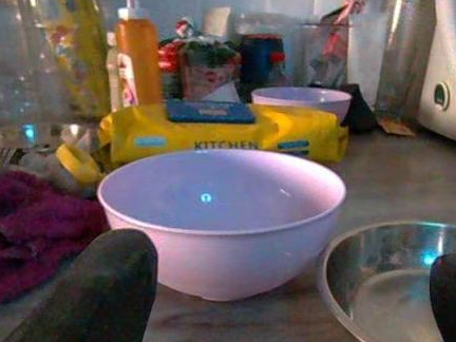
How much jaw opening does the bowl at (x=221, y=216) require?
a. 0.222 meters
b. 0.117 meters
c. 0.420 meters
b.
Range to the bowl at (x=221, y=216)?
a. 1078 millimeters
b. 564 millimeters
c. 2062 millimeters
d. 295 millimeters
d.
